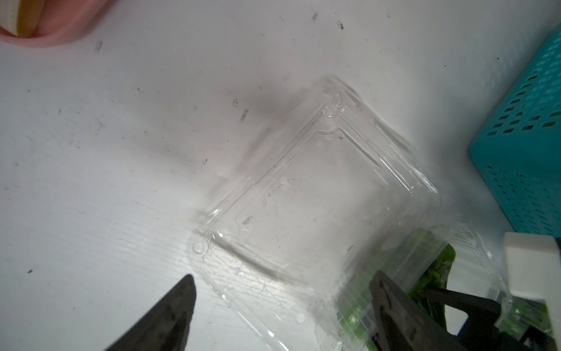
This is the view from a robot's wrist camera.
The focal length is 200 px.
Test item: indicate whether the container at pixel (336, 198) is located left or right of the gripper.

Right.

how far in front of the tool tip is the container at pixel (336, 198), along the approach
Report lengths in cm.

Around 9.3 cm.

